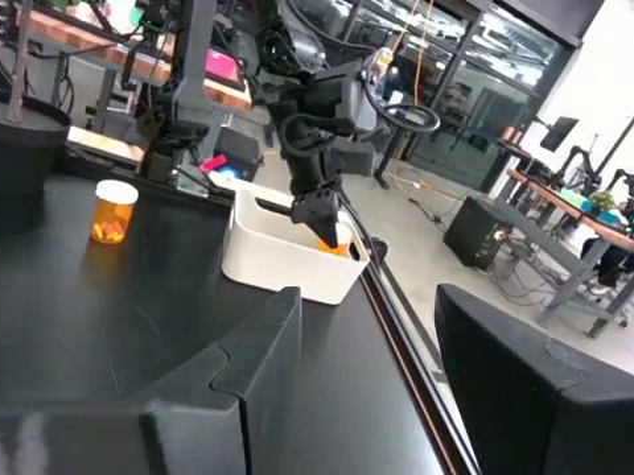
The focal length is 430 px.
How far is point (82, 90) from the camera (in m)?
2.41
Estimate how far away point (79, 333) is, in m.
0.39
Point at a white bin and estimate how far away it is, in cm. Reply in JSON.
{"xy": [274, 259], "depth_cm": 55.7}
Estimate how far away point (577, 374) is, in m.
0.06
